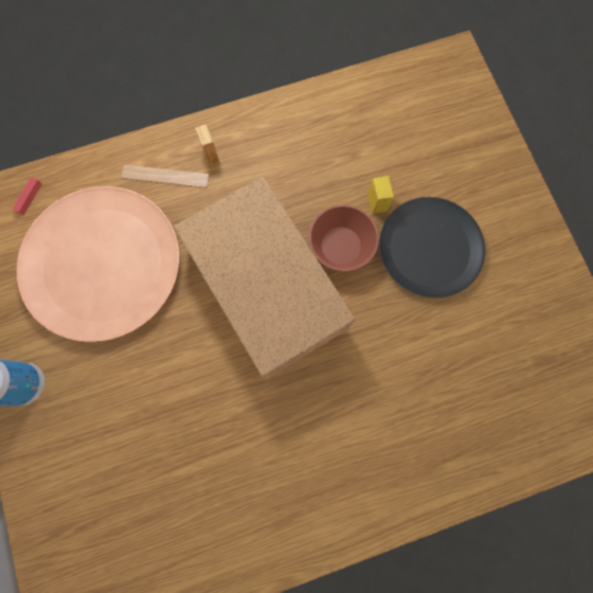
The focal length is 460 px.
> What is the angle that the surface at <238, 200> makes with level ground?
~0°.
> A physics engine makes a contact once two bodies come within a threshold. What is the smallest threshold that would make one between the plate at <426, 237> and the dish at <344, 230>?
~1.8 centimeters.
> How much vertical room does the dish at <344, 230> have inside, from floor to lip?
~4.3 centimeters.
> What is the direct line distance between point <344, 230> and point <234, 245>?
~20.9 centimeters.
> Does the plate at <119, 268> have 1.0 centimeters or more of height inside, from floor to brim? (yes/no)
Yes.
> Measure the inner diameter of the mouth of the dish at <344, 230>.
~10.5 centimeters.
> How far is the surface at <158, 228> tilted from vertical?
~68°.
